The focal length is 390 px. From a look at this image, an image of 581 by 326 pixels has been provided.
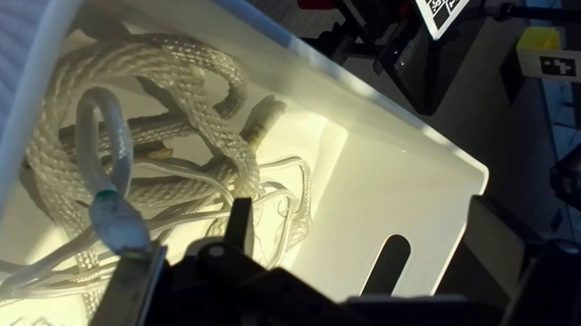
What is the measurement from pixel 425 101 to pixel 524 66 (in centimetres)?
259.2

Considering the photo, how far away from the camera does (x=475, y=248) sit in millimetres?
155

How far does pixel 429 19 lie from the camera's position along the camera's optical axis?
0.398 m

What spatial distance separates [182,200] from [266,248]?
5.10 inches

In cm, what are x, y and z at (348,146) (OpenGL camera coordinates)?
(6.6, 1.9, -44.8)

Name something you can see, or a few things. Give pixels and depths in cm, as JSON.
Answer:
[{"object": "flat strip", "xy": [121, 303], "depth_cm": 9.2}]

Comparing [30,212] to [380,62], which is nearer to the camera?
[30,212]

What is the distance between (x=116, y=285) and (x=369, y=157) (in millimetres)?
362

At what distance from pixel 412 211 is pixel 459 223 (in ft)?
0.152

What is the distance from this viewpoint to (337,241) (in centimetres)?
44.7

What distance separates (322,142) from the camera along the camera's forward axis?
16.82 inches

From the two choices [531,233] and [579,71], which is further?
[579,71]

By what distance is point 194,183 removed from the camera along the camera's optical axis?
305 mm

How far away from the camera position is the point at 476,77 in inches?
89.63

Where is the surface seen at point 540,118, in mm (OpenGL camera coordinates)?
(2017, 360, -3194)

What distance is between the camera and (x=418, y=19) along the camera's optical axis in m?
0.402

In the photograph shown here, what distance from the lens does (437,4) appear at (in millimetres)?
396

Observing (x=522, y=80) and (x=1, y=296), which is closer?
(x=1, y=296)
